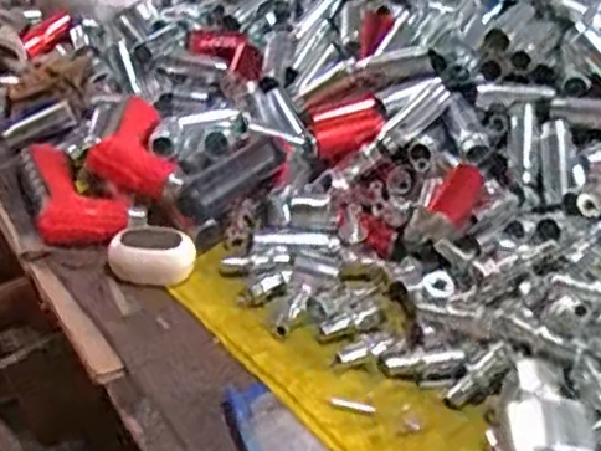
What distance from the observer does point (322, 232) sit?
0.66 meters

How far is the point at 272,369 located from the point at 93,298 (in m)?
0.14

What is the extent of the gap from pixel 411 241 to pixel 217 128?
0.678ft

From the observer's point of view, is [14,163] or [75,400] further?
[75,400]

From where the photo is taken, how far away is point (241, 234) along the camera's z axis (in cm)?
67.5

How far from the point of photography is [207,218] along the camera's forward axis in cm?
65.0

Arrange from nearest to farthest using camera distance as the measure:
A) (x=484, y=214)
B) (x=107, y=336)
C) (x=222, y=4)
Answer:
(x=107, y=336) < (x=484, y=214) < (x=222, y=4)

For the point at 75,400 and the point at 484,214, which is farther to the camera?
the point at 75,400

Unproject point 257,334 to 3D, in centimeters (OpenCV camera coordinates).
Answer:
(-3.1, 7.7, 59.5)

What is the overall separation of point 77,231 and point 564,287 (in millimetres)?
353

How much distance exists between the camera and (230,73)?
0.80 m

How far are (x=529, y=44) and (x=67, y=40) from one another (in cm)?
46.5

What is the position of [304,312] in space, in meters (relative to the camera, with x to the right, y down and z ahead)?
(0.003, 0.062, 0.602)

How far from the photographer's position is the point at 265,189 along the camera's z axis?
68.5 centimetres

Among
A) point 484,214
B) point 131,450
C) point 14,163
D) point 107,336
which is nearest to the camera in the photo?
point 107,336

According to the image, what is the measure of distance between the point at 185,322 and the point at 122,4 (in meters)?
0.44

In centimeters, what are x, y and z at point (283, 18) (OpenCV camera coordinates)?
(-1.8, -22.2, 89.0)

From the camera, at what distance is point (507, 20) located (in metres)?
0.73

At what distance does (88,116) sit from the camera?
0.76m

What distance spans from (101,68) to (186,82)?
0.09 meters

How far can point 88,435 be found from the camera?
110.9 centimetres

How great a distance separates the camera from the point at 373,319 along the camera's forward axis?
0.60m

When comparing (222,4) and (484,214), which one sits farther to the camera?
(222,4)
